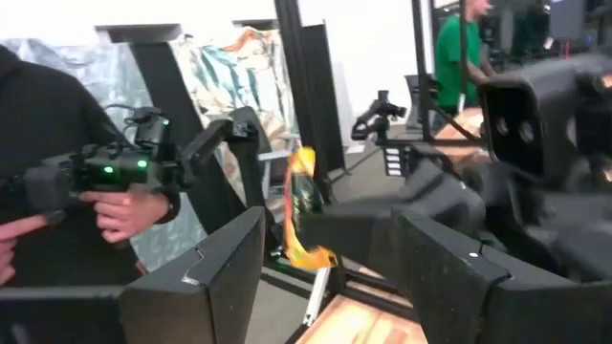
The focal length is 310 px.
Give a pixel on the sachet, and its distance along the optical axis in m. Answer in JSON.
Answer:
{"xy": [301, 215], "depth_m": 0.153}

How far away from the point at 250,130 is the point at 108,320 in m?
0.799

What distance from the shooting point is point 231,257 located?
71 millimetres

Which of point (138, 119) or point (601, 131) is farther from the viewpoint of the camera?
point (138, 119)

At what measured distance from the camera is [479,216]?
0.125 metres

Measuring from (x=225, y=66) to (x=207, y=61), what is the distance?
16.3 centimetres

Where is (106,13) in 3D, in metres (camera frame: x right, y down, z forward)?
(-1.780, -1.409, 2.771)

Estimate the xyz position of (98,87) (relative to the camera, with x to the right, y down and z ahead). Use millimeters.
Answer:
(-1278, -512, 1909)

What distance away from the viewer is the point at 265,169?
2.447 meters

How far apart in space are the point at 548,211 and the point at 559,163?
20 mm

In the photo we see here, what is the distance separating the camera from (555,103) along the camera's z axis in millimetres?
120

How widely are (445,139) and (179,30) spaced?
2.887 metres

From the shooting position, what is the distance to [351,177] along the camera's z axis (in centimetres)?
369.4

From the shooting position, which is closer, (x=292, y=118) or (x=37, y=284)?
(x=37, y=284)

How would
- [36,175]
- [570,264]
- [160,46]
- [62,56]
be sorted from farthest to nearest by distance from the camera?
1. [160,46]
2. [62,56]
3. [36,175]
4. [570,264]

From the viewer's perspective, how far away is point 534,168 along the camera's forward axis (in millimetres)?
133

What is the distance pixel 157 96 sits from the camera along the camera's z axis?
2.301 m

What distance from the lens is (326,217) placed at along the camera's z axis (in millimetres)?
148
